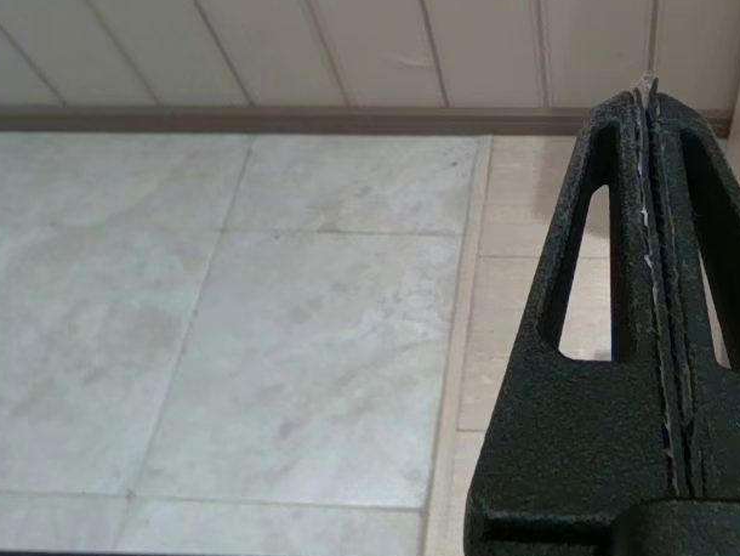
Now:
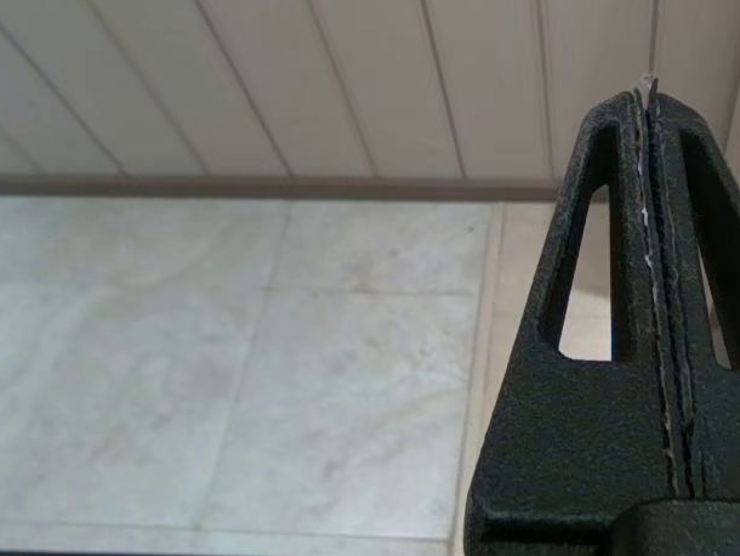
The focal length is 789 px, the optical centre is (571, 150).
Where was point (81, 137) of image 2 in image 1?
[12, 57]
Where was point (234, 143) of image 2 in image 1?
[185, 63]
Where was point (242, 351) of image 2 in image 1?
[191, 297]
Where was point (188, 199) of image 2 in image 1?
[138, 133]
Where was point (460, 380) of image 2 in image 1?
[440, 328]
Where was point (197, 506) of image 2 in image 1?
[131, 471]
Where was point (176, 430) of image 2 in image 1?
[112, 385]
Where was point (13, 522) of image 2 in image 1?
out of view
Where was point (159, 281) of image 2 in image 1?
[101, 221]
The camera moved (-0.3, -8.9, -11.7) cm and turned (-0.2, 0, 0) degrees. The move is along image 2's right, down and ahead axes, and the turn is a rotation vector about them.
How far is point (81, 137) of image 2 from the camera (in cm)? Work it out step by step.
Match in image 1: (12, 57)
Lens distortion: small
With the camera's turn undone = (12, 57) rotated by (0.2, 0, 0) degrees = (12, 54)
Shift in y = 54 - 137 = -83 px
Pixels from centre = 54 - 150 = -96 px
Depth = (focal length * move down - pixels from centre * move ahead) / shift = (789 * (-8.9) - (-96) * (-11.7)) / (-83) = (-7022.1 - 1123.2) / (-83) = -8145.3 / (-83) = 98.1 cm
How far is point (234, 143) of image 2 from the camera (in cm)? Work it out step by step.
Match in image 1: (185, 63)
Lens distortion: small
With the camera's turn undone = (185, 63) rotated by (0.2, 0, 0) degrees = (185, 60)
Shift in y = 60 - 143 = -83 px
Pixels from centre = 60 - 150 = -90 px
Depth = (focal length * move down - pixels from centre * move ahead) / shift = (789 * (-8.9) - (-90) * (-11.7)) / (-83) = (-7022.1 - 1053) / (-83) = -8075.1 / (-83) = 97.3 cm
